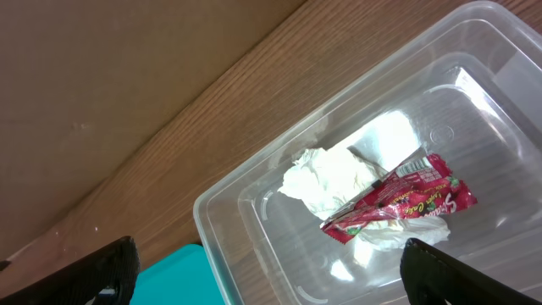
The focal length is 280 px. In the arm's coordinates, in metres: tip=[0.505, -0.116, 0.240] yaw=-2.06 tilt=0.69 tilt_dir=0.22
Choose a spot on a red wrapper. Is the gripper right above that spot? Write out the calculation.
Red wrapper: at (420, 191)
Spot straight below the gripper: (363, 201)
Gap right in the picture ≈ 0.049 m
Gap up in the picture ≈ 0.009 m
Picture right, in the arm's axes = (cos(yaw), sin(yaw)) = (cos(-2.06), sin(-2.06)) = (-0.470, -0.883)
Picture up, in the arm's axes = (-sin(yaw), cos(yaw)) = (0.883, -0.470)
Move = gap right × picture right + gap up × picture up = 0.049 × (-0.470, -0.883) + 0.009 × (0.883, -0.470) = (-0.015, -0.047) m
Target = tip + move = (0.505, -0.116) + (-0.015, -0.047) = (0.490, -0.163) m
Distance to move = √((-0.015)² + (-0.047)²) = 0.049 m
Lined up (within 0.02 m)? 0.049 ≥ 0.02, so no
